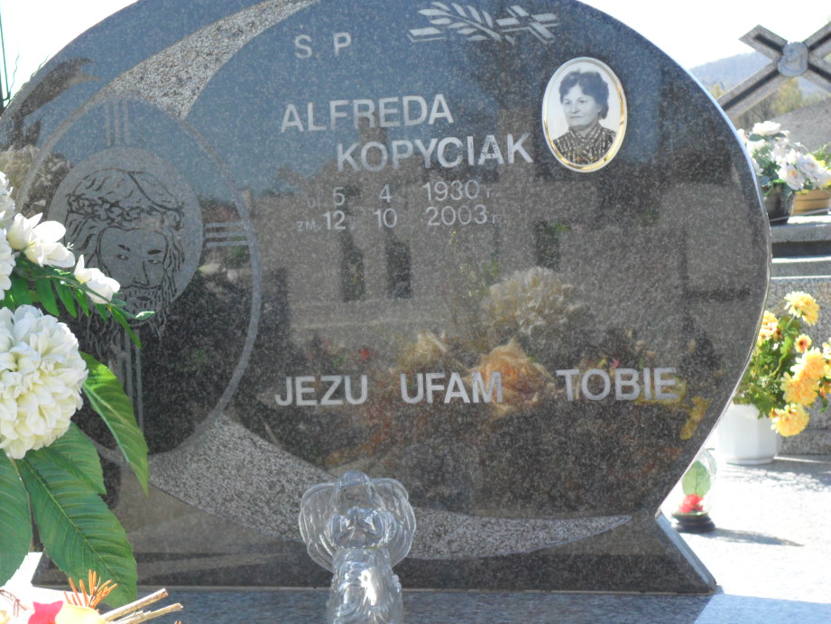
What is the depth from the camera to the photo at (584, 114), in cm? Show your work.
Edge pixels: (584, 56), (584, 172)
Real span parallel to the image plane ~ 14.6 cm
Span in pixels = 172 - 56 = 116 px
Focal length ~ 1980 px
Distance from the camera = focal length * real span / span in pixels = 1980 * 14.6 / 116 = 249.2 cm
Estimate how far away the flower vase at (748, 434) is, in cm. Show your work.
Edge pixels: (715, 438), (780, 437)
Real span parallel to the image plane ~ 11.0 cm
Span in pixels = sqrt((780 - 715)**2 + (438 - 437)**2) = 65 px
Distance from the camera = focal length * real span / span in pixels = 1980 * 11.0 / 65 = 335.1 cm
